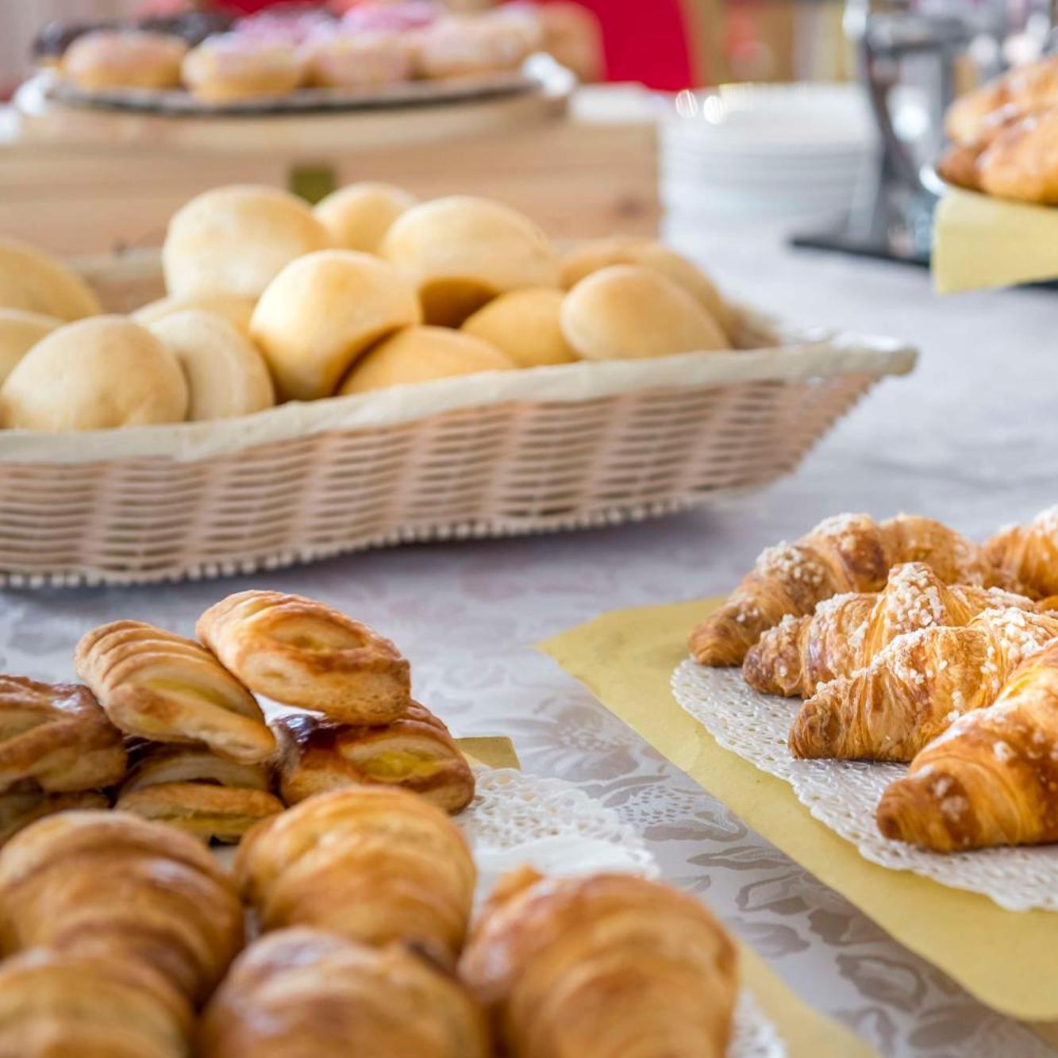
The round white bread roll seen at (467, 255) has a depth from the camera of 1.25m.
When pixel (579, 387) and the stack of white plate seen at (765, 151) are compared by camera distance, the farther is the stack of white plate seen at (765, 151).
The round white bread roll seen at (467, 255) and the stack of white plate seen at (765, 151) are 0.81m apart.
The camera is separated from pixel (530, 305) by 1.23m.
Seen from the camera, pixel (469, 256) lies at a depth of 1.25m.
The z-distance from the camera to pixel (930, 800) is 0.86m.
